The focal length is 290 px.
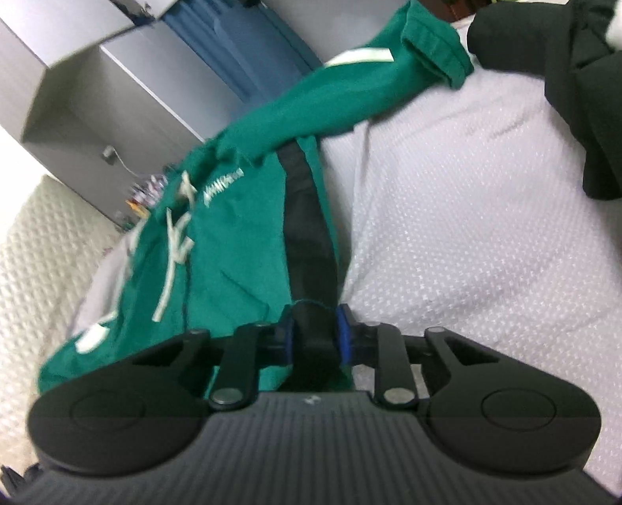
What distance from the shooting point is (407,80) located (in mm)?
322

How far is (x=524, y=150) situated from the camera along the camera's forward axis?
8.08 inches

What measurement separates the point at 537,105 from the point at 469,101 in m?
0.09

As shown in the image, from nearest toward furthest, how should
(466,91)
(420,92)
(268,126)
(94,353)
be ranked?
(466,91)
(420,92)
(268,126)
(94,353)

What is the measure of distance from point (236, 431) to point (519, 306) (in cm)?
18.6

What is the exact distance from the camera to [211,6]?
4.192 feet

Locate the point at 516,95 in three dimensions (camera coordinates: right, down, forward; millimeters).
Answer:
(228, -172, 230)

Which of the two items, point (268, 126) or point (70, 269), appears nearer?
point (268, 126)

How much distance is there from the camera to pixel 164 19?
49.66 inches

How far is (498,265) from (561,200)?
0.269 feet

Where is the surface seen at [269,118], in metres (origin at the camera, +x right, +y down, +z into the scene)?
(-0.064, -0.204, 0.412)

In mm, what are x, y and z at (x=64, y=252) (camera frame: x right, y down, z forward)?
(-992, 10, 868)

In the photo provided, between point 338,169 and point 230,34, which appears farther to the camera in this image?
point 230,34

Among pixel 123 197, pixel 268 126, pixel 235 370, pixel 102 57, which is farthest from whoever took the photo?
pixel 123 197

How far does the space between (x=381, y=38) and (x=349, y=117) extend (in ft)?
0.48

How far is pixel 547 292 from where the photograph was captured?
0.15 meters

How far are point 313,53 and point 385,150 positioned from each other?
182.2 centimetres

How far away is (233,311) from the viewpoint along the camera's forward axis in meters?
0.33

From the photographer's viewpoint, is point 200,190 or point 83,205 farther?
point 83,205

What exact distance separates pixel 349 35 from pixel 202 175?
1747 millimetres

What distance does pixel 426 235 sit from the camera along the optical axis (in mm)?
226

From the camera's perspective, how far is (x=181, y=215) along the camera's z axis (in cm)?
61.3

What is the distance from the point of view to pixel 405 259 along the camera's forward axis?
8.89 inches
